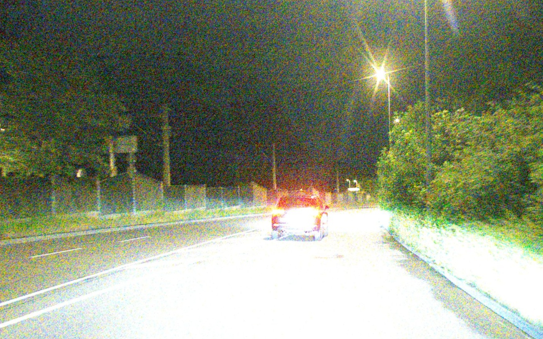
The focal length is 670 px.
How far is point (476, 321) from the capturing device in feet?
28.3

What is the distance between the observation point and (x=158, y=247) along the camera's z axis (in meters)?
20.8

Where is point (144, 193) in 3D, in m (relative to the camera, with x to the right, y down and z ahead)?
(-6.89, 1.25, 37.08)

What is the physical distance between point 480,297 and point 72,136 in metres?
20.5

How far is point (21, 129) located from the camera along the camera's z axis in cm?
2596

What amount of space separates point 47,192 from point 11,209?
2585 millimetres

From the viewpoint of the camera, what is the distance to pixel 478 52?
54.4 m

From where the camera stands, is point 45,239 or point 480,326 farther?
point 45,239

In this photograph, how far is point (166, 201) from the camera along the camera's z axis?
132 feet

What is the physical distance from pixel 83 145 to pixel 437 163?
602 inches

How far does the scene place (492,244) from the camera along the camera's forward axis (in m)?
10.9

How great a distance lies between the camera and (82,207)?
30405mm

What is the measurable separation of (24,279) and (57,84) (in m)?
16.5

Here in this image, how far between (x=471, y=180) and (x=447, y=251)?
1.75 m

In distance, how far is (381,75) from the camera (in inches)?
2190

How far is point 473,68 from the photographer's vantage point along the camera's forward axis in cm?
5387

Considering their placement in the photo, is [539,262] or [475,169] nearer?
[539,262]

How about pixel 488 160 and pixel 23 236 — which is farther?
pixel 23 236

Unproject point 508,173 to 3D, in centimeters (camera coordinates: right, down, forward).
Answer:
(503, 7, 1403)

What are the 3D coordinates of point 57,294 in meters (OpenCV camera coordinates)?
(-3.35, 1.87, 10.74)

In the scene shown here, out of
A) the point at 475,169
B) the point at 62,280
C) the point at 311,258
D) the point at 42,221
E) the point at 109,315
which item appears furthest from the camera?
the point at 42,221

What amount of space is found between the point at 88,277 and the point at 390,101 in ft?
148

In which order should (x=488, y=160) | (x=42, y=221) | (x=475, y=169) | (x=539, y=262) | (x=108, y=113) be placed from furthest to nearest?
(x=108, y=113) > (x=42, y=221) > (x=475, y=169) > (x=488, y=160) > (x=539, y=262)
